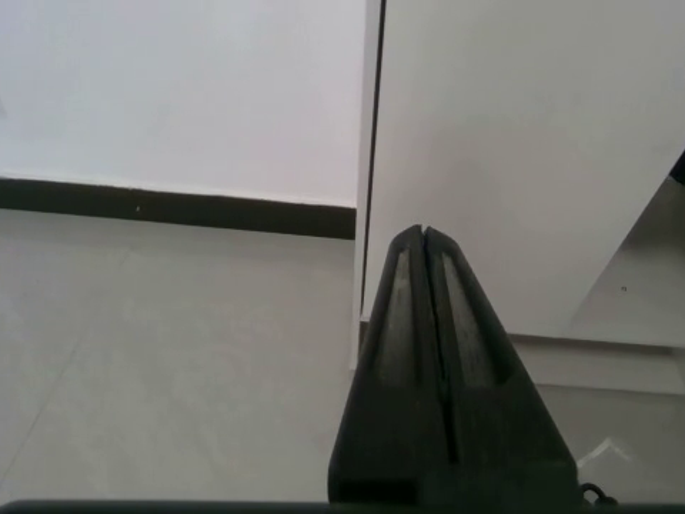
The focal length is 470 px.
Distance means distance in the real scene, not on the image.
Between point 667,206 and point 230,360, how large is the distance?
0.651 meters

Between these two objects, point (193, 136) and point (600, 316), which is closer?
point (600, 316)

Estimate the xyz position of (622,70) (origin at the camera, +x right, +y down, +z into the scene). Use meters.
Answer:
(0.182, -0.122, 0.285)

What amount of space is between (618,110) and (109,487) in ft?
2.038

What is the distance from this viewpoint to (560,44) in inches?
10.98

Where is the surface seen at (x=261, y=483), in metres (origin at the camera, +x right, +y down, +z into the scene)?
(-0.093, 0.261, 0.537)

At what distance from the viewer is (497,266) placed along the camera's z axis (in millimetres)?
432

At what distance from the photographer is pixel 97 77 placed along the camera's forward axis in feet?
2.022

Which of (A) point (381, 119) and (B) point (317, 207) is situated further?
(B) point (317, 207)

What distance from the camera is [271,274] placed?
2.340ft

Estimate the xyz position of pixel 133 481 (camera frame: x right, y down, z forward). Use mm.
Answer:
(-236, 255, 538)

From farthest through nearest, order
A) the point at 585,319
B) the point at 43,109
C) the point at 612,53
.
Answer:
the point at 43,109, the point at 585,319, the point at 612,53

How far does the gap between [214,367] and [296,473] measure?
0.578 feet

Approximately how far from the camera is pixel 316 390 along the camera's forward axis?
60.6 cm

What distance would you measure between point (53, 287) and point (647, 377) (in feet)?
2.807

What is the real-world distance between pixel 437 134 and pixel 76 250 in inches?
24.63

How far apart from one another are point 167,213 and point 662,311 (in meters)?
0.717

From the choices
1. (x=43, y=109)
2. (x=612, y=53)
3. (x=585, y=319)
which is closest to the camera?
(x=612, y=53)

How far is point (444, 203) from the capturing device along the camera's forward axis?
38.3cm

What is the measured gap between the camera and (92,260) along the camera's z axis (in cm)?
72.7

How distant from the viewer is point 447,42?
0.287 meters

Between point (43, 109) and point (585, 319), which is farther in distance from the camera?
point (43, 109)

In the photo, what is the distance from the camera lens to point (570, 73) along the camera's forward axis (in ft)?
0.955
